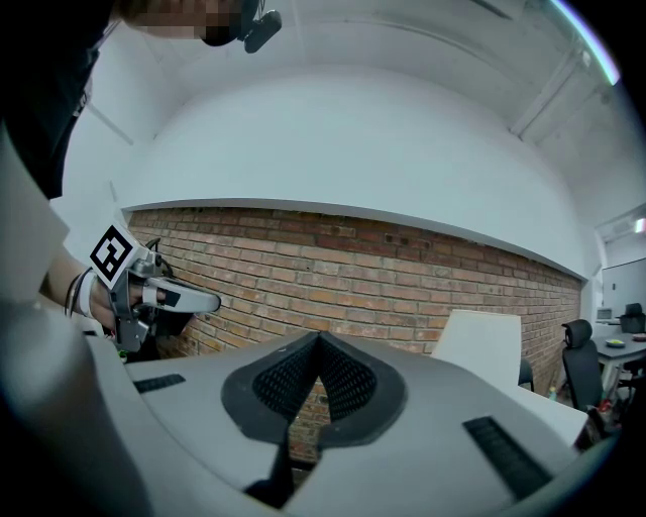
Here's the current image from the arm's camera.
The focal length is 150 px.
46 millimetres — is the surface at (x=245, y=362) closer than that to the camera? No.
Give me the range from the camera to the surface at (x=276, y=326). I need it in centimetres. About 62.9 centimetres.
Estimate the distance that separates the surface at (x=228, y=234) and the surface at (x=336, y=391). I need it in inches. About 33.8 inches.
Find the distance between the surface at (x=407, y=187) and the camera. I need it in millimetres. About 551 millimetres.
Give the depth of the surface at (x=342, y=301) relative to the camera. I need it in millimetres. About 629 millimetres.
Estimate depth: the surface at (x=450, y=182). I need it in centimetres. About 54.1 centimetres.
